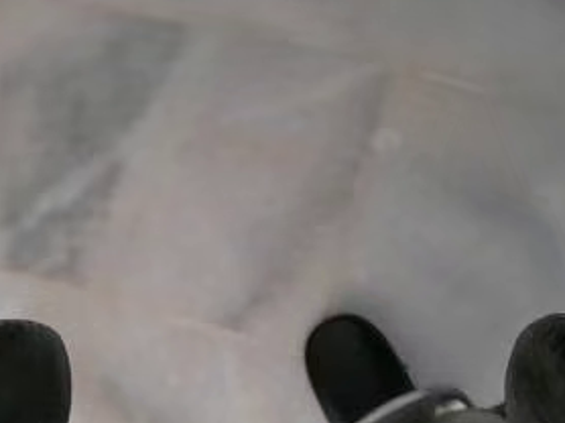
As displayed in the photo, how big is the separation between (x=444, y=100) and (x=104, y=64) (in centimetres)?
29.4

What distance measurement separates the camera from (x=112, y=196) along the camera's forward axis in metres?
0.71

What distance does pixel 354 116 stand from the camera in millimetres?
688

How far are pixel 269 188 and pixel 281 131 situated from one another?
0.05m

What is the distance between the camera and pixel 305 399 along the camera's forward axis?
2.160ft

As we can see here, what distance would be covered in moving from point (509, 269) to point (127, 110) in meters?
0.34

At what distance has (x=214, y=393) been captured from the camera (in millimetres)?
671

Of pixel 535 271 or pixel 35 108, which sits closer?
pixel 535 271

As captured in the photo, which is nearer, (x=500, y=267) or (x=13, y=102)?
(x=500, y=267)

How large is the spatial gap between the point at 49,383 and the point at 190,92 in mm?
635

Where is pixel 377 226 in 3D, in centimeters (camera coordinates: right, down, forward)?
(7.5, 1.3, 67.1)

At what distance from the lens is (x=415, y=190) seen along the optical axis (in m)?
0.67

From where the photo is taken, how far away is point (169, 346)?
68.2 cm

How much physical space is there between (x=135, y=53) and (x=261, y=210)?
0.18 meters

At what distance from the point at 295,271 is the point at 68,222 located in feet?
0.67

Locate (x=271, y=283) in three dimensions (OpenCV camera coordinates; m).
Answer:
(-0.010, 0.060, 0.677)

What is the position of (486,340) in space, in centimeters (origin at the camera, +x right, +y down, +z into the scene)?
(15.7, 10.1, 64.5)

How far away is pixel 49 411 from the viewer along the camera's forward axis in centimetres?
9.3

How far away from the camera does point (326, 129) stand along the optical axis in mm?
690

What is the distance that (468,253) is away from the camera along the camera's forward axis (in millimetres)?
657
